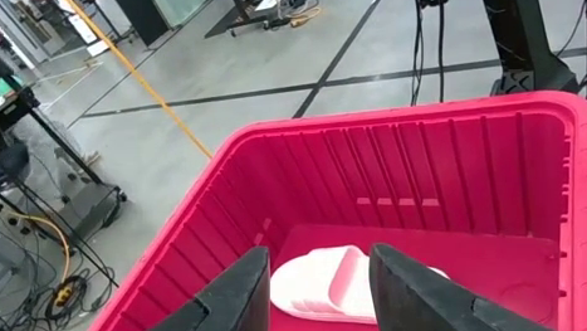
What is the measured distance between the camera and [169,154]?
11.317 ft

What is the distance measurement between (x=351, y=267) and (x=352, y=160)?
5.73 inches

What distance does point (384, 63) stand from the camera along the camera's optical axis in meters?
3.109

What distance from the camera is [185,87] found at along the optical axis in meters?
4.580

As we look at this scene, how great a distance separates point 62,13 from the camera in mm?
5683

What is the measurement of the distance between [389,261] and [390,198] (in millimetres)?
493

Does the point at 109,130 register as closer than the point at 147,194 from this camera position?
No

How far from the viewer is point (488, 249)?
0.522m

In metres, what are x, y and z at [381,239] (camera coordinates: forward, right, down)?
(0.600, 0.129, 0.110)

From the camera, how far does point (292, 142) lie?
0.583 metres

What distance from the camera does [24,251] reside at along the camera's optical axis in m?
2.756

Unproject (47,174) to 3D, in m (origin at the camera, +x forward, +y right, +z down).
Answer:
(3.149, -1.962, 0.070)

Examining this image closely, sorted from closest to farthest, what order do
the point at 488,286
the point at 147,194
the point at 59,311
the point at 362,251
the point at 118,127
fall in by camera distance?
the point at 488,286, the point at 362,251, the point at 59,311, the point at 147,194, the point at 118,127

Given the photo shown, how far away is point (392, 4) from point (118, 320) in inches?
158.67

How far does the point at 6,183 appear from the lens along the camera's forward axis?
2.755 m

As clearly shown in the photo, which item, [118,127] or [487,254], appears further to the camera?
[118,127]

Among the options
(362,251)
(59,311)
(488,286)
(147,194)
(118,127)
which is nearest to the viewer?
(488,286)

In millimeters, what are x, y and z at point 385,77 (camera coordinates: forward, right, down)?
(2937, 646, -619)

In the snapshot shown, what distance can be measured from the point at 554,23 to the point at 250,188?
9.268ft

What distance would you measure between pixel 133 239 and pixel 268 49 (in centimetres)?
254.8

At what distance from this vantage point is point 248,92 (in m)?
3.737

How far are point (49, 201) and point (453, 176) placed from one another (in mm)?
3414

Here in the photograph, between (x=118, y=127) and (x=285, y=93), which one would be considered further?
(x=118, y=127)
